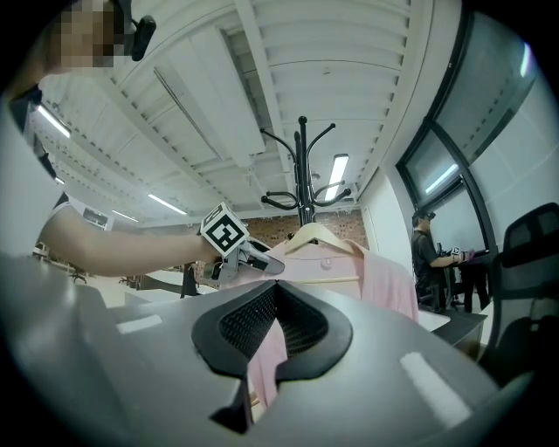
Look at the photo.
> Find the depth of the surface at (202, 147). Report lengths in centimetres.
177.3 cm
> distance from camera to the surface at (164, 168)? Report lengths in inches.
80.2 in
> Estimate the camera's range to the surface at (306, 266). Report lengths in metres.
0.287 m
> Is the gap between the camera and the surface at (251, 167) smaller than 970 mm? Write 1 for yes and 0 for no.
0
